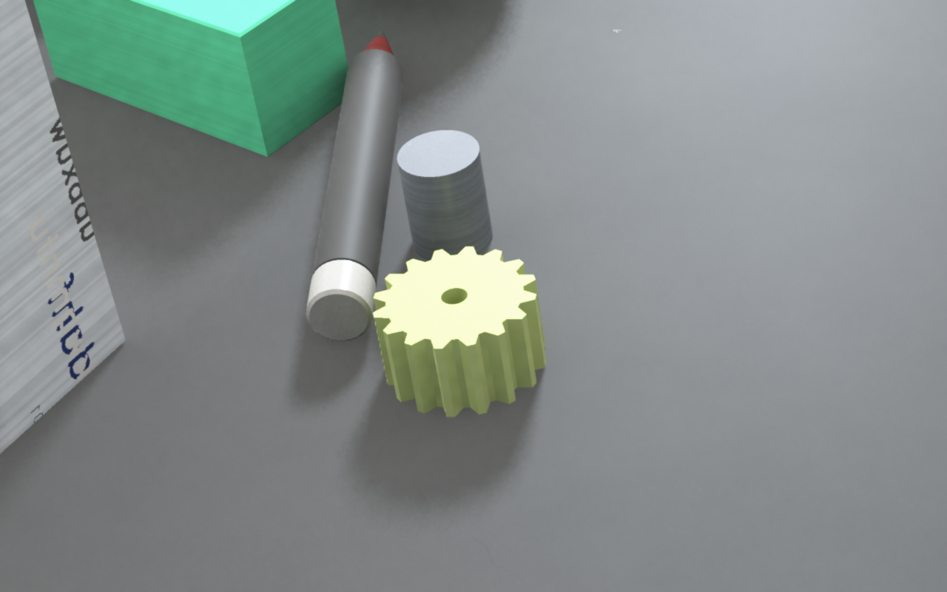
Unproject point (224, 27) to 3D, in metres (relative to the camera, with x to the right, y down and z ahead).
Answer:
(-0.074, -0.079, 0.630)

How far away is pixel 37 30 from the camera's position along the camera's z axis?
736 mm

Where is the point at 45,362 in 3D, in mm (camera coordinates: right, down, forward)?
(-112, 17, 560)

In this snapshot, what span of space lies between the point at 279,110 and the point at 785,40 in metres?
0.159

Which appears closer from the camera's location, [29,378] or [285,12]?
[29,378]

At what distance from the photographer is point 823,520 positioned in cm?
49.6

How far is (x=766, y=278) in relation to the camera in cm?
57.1

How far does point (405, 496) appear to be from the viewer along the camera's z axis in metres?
0.522

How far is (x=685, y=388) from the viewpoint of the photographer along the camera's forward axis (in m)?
0.540

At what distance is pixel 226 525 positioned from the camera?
522mm

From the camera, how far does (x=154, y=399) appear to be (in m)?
0.565

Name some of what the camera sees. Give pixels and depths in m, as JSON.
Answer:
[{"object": "marker", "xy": [356, 196], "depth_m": 0.597}]

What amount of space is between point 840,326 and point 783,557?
0.279 ft

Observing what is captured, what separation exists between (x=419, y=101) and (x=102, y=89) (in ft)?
0.352

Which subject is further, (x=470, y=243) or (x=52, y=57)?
(x=52, y=57)

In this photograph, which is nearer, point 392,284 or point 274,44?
point 392,284

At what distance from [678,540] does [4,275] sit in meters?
0.183

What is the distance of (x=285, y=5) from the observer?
637mm
